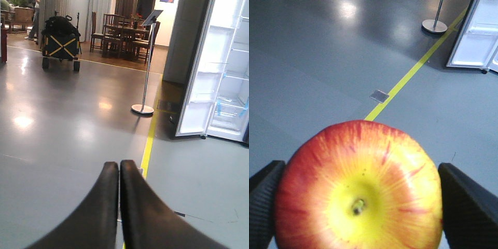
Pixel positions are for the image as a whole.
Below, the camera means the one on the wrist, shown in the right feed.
the spot at (492, 181) distance to camera	1.6m
est. distance the spot at (267, 51) to the apple at (359, 189)	2.3m
the spot at (470, 78) compared to the apple at (359, 189), nearer	the apple at (359, 189)
the spot at (312, 8)/the spot at (315, 104) closer to camera	the spot at (315, 104)
farther one between the spot at (267, 51) and the spot at (337, 221)	the spot at (267, 51)
the spot at (275, 41) depth value	2.3m
dist the spot at (275, 41) to the spot at (470, 78)	1.7m
